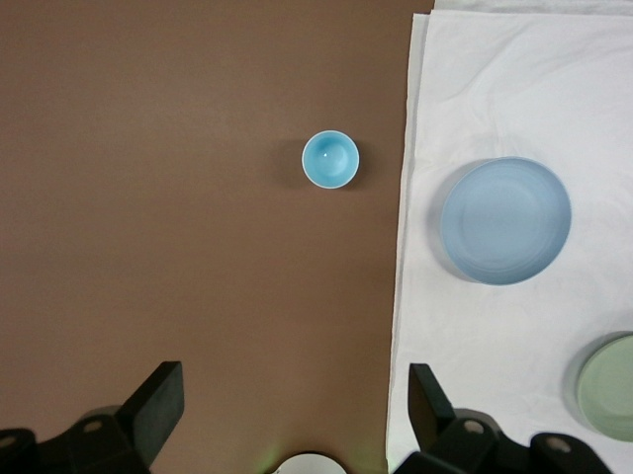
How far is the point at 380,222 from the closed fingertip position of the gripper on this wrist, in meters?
0.473

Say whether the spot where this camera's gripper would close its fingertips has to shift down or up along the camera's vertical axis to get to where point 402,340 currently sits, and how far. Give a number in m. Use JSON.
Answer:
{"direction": "down", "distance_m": 0.107}

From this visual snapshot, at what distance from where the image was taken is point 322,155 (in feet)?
1.930

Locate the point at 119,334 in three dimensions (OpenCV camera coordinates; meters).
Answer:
(-0.353, 0.164, 0.671)

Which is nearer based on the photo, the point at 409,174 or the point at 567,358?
the point at 409,174

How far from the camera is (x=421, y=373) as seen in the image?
13.8 cm

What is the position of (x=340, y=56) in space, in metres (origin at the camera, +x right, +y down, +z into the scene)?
(0.031, -0.275, 0.567)

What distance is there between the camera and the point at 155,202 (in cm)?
62.2

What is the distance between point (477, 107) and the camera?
571 millimetres

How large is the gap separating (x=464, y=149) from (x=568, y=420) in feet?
1.693

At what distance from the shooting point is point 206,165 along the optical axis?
1.990ft

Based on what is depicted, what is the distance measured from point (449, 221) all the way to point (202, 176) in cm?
39.8

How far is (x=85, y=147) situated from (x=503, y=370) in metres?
0.789

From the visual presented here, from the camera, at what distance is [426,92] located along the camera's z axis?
570 millimetres

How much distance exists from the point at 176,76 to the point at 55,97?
196mm

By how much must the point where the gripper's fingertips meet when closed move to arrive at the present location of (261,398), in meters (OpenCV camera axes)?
(-0.094, 0.221, 0.523)

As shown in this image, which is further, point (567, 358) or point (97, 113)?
point (567, 358)

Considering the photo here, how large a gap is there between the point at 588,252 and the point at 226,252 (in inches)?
23.18

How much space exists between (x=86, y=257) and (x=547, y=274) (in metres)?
0.767

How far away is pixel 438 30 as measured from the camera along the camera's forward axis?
553 millimetres

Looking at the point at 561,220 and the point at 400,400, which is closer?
the point at 561,220

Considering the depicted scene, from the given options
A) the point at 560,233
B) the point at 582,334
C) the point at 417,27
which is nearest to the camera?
the point at 417,27

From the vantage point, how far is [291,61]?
571mm

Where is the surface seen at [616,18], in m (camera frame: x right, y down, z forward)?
(0.422, -0.318, 0.544)

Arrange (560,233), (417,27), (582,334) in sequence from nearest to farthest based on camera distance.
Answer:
1. (417,27)
2. (560,233)
3. (582,334)

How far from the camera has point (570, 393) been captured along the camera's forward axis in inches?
26.12

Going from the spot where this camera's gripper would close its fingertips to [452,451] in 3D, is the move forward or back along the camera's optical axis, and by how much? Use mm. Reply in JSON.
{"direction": "back", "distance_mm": 70}
